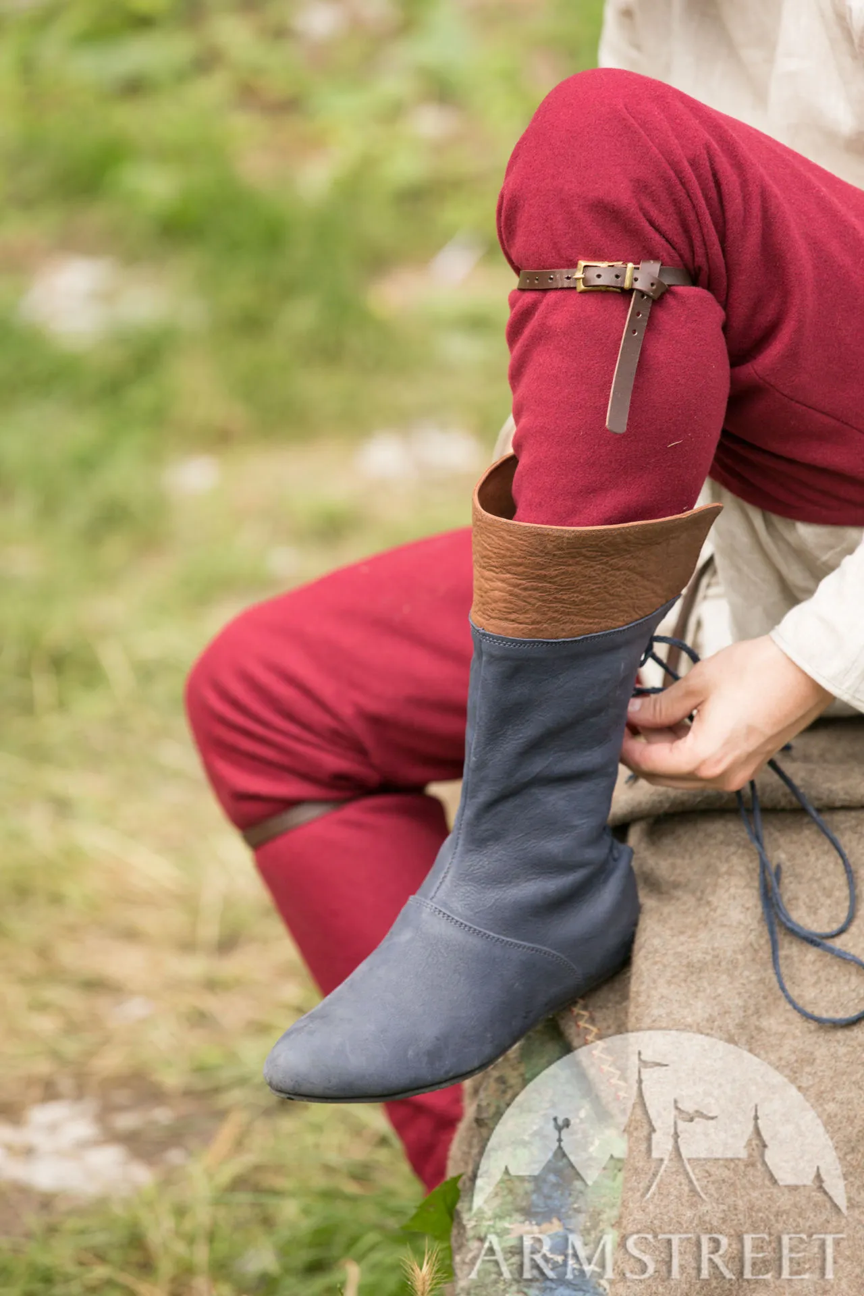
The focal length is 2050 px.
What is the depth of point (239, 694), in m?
1.69
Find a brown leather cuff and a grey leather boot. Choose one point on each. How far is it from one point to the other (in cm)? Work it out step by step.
Brown leather cuff: pixel (573, 567), depth ~ 135.1 cm
Grey leather boot: pixel (513, 814), depth ~ 141.0 cm
Gap across the image ~ 17.2 cm
Depth gap = 141.0 - 135.1 = 5.9 cm
Straight-line distance = sqrt(gap across the image**2 + depth gap**2) = sqrt(17.2**2 + 5.9**2) = 18.2 cm
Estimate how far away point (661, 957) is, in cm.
146.2
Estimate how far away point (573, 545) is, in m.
1.34
